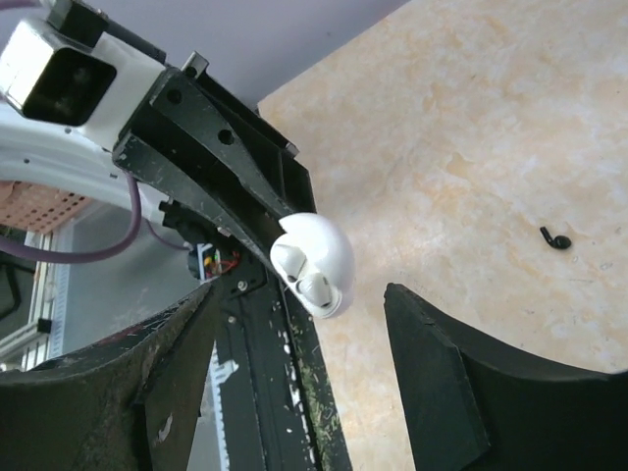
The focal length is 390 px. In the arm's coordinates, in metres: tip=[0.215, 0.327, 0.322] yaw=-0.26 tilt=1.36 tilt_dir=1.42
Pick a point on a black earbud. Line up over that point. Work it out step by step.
Black earbud: at (561, 242)
Going straight down, the gripper lands at: (336, 311)
Gap right in the picture ≈ 0.139 m
Gap up in the picture ≈ 0.118 m
Picture right, in the arm's axes = (cos(yaw), sin(yaw)) = (cos(-0.26), sin(-0.26)) = (0.966, -0.257)
Picture up, in the arm's axes = (-sin(yaw), cos(yaw)) = (0.257, 0.966)
Move = gap right · picture right + gap up · picture up = 0.139 · (0.966, -0.257) + 0.118 · (0.257, 0.966) = (0.165, 0.078) m
Target = tip + move = (0.215, 0.327) + (0.165, 0.078) = (0.380, 0.405) m
Distance to move = √(0.165² + 0.078²) = 0.183 m
Lined up before moving (within 0.02 m)? 0.183 ≥ 0.02, so no
